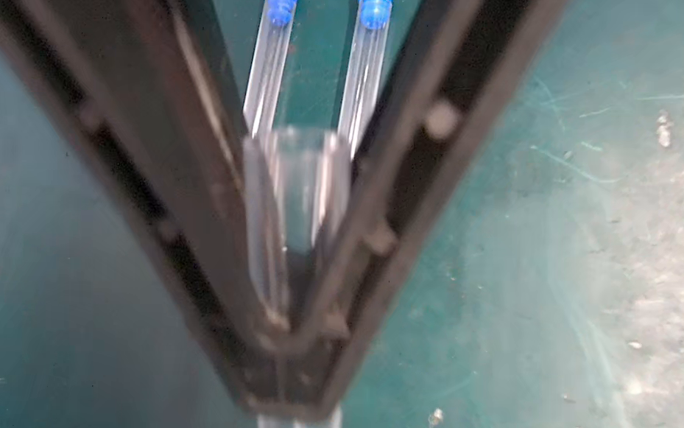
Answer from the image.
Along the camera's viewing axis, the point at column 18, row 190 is 25.3 cm out.
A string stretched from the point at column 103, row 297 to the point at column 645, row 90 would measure 25.4 cm.
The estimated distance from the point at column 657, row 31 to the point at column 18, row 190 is 30.9 cm.
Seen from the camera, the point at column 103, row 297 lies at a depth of 23.5 cm.
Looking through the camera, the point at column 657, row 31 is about 21.3 cm away.
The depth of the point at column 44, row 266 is 24.4 cm.
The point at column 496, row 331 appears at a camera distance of 20.5 cm.
